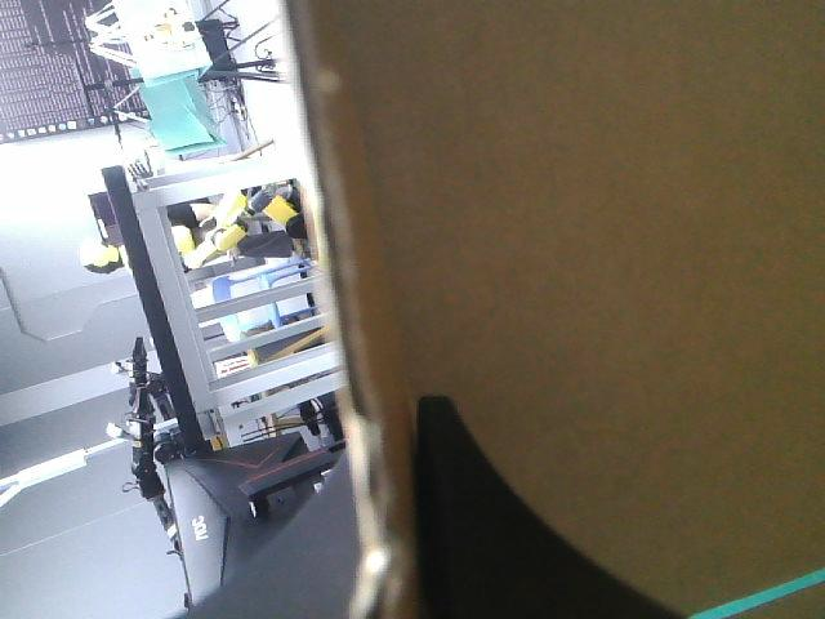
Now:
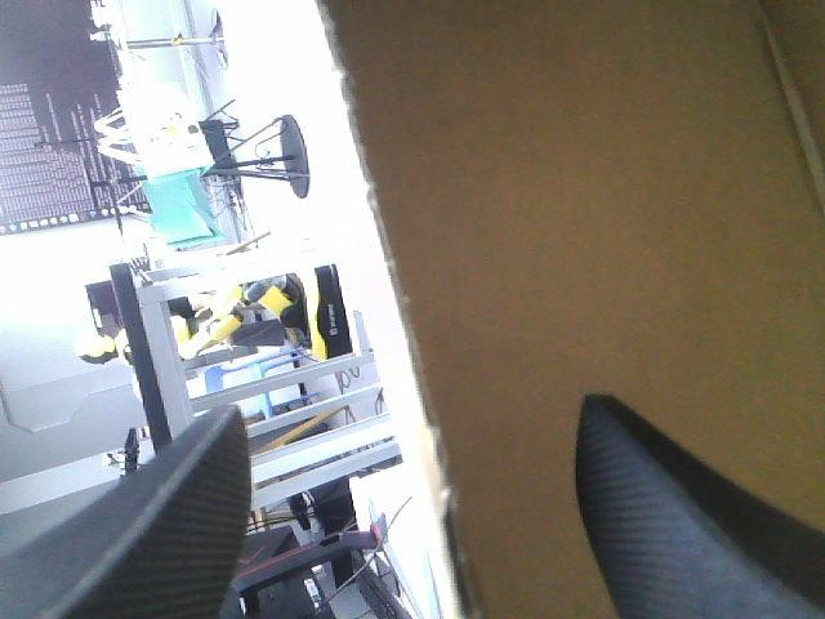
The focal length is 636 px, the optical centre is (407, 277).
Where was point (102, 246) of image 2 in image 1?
[100, 155]
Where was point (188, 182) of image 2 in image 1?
[186, 85]
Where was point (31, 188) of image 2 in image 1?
[26, 93]
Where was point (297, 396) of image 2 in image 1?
[304, 306]
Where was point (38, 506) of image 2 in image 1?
[56, 411]
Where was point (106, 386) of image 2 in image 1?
[116, 295]
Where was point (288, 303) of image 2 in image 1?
[293, 213]
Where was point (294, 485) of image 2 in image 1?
[303, 392]
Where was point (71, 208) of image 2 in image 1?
[69, 115]
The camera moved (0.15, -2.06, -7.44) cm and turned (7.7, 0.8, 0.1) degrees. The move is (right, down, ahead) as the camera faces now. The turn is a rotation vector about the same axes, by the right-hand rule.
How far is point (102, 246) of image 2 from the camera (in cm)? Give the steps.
Same point in image 1: (100, 155)
Lens distortion: small
With the camera's turn undone = (100, 155) rotated by (-7.7, -0.8, -0.1) degrees = (94, 242)
Shift in x = 94 − 102 = -8 px, too small to triangulate
Depth ≈ 464.7 cm
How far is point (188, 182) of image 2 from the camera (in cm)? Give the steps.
Same point in image 1: (186, 85)
Lens distortion: small
With the camera's turn undone = (186, 85) rotated by (-7.7, -0.8, -0.1) degrees = (183, 175)
Shift in y = 175 − 182 = -7 px, too small to triangulate
Depth ≈ 356.4 cm
